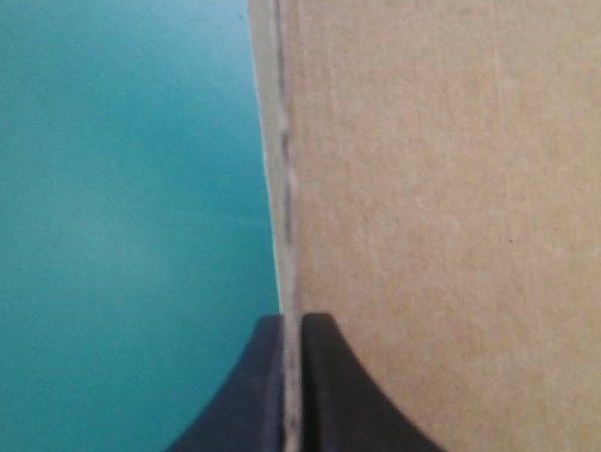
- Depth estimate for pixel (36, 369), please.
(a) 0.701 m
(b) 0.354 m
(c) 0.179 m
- (b) 0.354 m
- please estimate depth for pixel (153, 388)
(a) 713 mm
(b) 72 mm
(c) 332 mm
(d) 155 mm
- (c) 332 mm
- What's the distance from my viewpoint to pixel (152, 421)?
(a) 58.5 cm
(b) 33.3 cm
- (b) 33.3 cm
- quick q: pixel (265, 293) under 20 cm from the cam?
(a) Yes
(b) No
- (b) No
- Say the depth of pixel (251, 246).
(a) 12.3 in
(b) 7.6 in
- (a) 12.3 in
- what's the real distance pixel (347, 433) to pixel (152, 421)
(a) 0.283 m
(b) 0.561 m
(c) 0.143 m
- (a) 0.283 m
